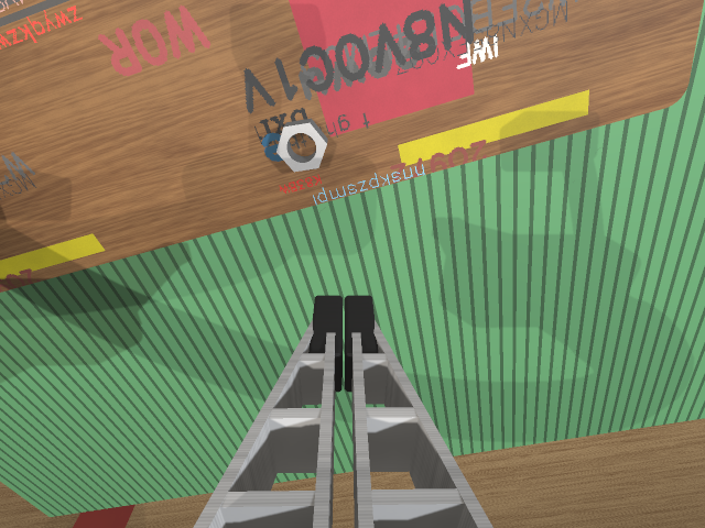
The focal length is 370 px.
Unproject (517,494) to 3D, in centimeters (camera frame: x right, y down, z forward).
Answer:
(79.9, 112.0, 178.2)

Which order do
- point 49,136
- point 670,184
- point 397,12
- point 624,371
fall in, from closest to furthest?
point 397,12 → point 49,136 → point 670,184 → point 624,371

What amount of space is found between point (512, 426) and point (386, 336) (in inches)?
7.27

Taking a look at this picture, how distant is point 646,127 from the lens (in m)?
0.22

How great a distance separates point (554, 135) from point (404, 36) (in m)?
0.11

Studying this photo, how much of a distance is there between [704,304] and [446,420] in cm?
23.7

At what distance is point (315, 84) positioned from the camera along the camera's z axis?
0.671 ft

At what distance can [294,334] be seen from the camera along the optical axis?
0.990 feet

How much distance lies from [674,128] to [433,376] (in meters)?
0.25

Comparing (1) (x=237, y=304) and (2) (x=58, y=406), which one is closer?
(1) (x=237, y=304)

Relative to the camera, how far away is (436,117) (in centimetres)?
21.5

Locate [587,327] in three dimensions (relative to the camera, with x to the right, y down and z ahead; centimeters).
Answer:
(19.6, 5.3, 30.5)

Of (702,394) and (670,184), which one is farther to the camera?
(702,394)

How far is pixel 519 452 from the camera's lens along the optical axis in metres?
1.60

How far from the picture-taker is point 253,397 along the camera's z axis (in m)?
0.34

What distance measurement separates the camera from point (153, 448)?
378 mm

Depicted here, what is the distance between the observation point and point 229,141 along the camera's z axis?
0.720 ft
